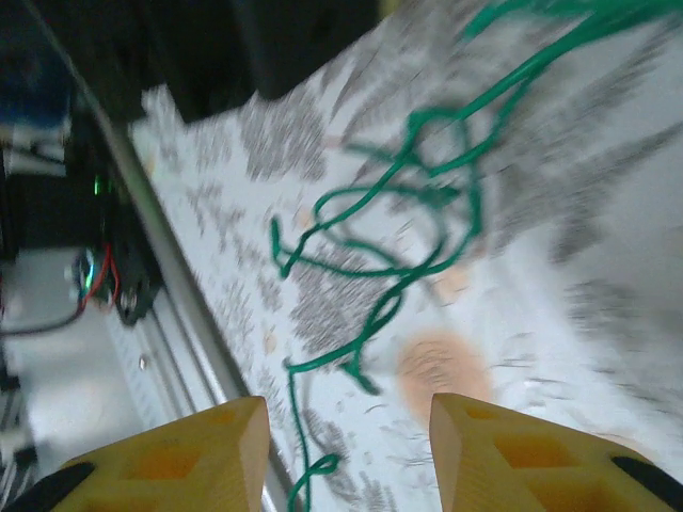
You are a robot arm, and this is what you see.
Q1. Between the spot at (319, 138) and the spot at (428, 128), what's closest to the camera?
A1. the spot at (428, 128)

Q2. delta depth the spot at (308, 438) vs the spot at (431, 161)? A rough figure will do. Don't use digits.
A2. five centimetres

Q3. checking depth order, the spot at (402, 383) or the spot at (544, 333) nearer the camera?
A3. the spot at (544, 333)

